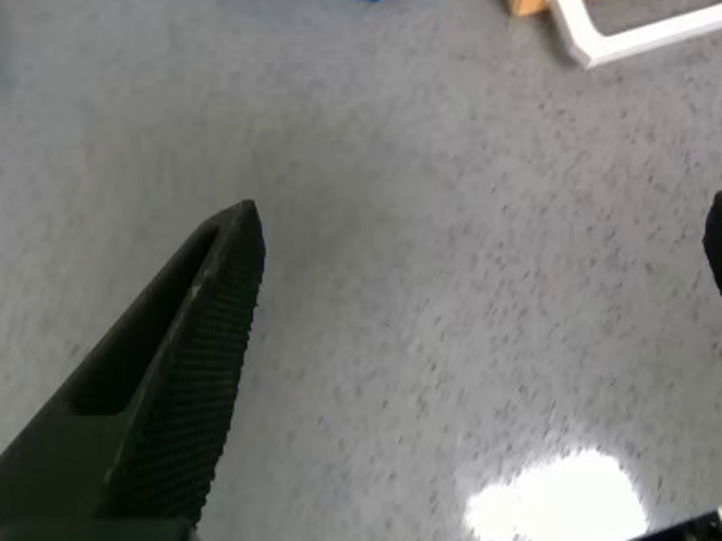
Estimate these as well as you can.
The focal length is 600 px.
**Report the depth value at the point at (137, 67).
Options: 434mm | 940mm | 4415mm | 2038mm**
434mm

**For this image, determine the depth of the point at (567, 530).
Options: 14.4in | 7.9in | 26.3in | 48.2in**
14.4in

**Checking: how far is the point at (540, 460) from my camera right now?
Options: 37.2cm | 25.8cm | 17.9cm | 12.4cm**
37.2cm

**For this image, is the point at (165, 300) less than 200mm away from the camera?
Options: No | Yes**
Yes

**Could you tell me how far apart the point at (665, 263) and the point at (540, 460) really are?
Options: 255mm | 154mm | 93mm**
154mm

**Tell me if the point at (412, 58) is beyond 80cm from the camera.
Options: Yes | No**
No

